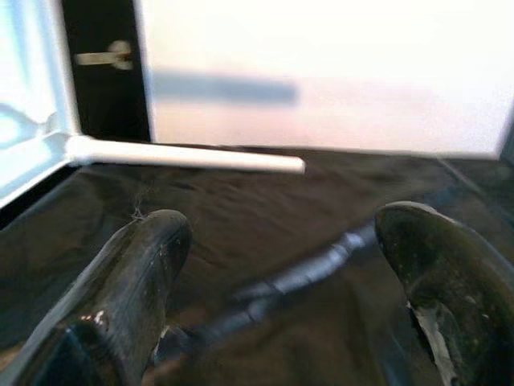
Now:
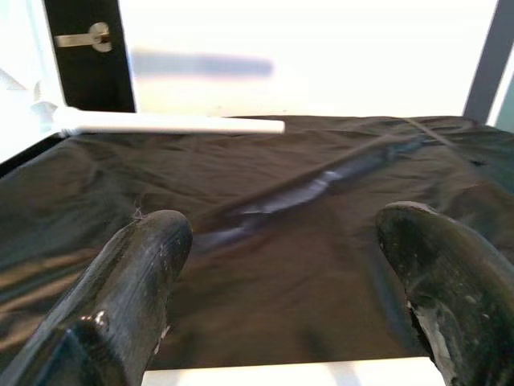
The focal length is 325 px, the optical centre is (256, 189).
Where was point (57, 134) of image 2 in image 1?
[68, 164]
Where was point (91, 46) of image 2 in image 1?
[112, 64]
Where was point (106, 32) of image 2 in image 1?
[128, 50]
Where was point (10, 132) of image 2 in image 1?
[17, 167]
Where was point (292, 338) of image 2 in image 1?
out of view
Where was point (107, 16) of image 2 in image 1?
[126, 33]
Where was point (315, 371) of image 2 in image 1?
out of view
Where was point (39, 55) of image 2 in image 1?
[54, 84]
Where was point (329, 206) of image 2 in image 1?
[348, 283]
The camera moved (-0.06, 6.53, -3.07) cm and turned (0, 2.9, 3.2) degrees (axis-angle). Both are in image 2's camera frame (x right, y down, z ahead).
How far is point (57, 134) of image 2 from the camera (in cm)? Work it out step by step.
In image 1: (68, 164)
Lens distortion: small
With the camera's turn undone = (68, 164) rotated by (0, -2.9, -3.2) degrees = (44, 175)
Disparity in y = 175 - 134 = 41 px
Pixels from centre = 175 - 189 = -14 px
Depth = (focal length * move down - pixels from centre * move ahead) / disparity = (325 * 6.53 - (-14) * (-3.07)) / 41 = (2122.25 - 42.98) / 41 = 2079.27 / 41 = 50.7 cm
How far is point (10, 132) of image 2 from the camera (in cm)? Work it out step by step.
In image 1: (17, 167)
Lens distortion: small
With the camera's turn undone = (17, 167) rotated by (0, -2.9, -3.2) degrees = (-10, 181)
Disparity in y = 181 - 132 = 49 px
Pixels from centre = 181 - 189 = -8 px
Depth = (focal length * move down - pixels from centre * move ahead) / disparity = (325 * 6.53 - (-8) * (-3.07)) / 49 = (2122.25 - 24.56) / 49 = 2097.69 / 49 = 42.8 cm
